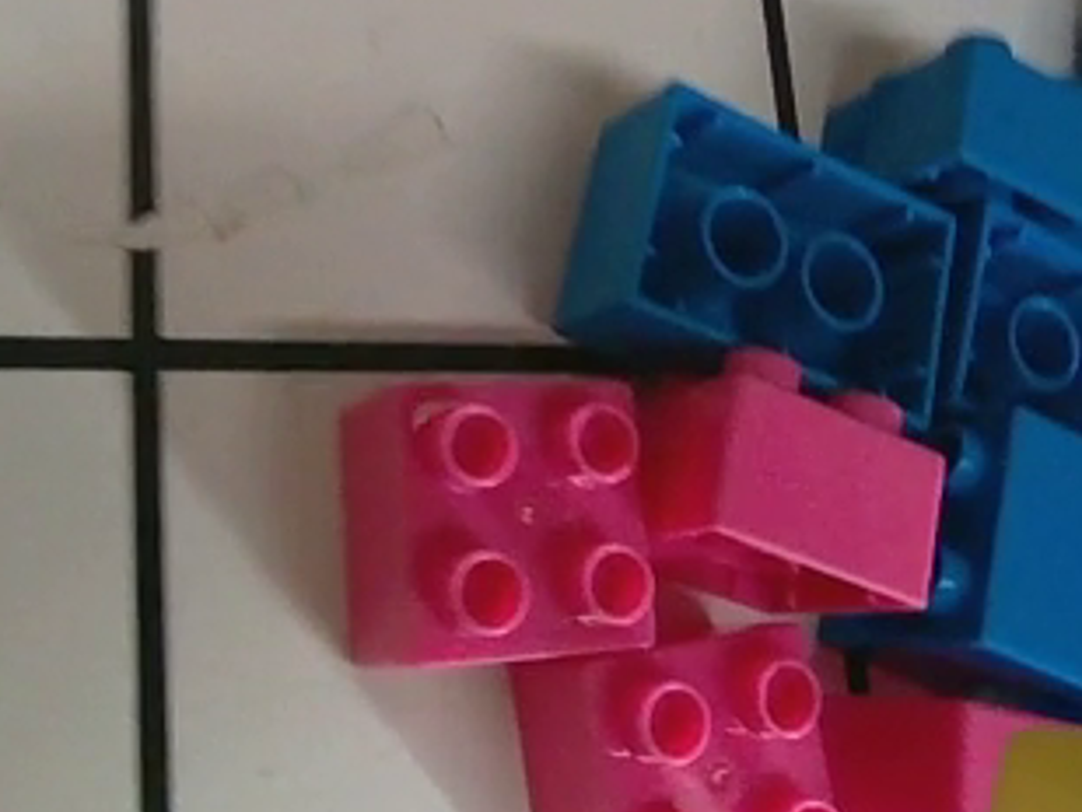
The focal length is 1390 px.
**Question:** To get the pink brick at <495, 530> over to the magenta brick at <681, 792>, would it have to go right or left in the image?
**Answer:** right

**Question:** which direction does the pink brick at <495, 530> need to be dragged to reach the blue brick at <968, 124>, right or left?
**Answer:** right

**Question:** Is the width of the pink brick at <495, 530> small enough for fingers that open to 2 cm? Return a boolean.
**Answer:** False

**Question:** In the photo, is the blue brick at <968, 124> right or left of the blue lego at <726, 232>?
**Answer:** right

